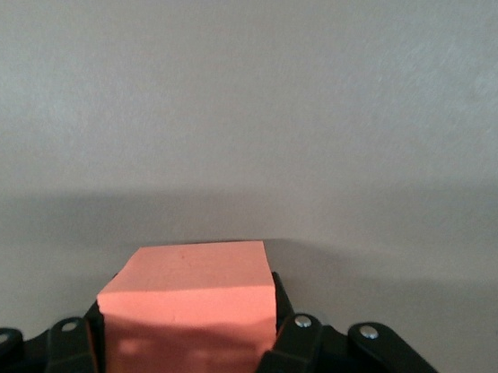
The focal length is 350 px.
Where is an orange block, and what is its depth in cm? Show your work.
Position in the image: (187, 307)
Edge pixels: (100, 307), (275, 307)
Apparent size = 275 - 100 = 175 px
Actual size ≈ 5.8 cm
Depth = focal length * actual size / apparent size = 350 * 5.8 / 175 = 11.6 cm
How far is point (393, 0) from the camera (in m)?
0.158
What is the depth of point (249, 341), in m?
0.116
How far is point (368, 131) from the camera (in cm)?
16.3
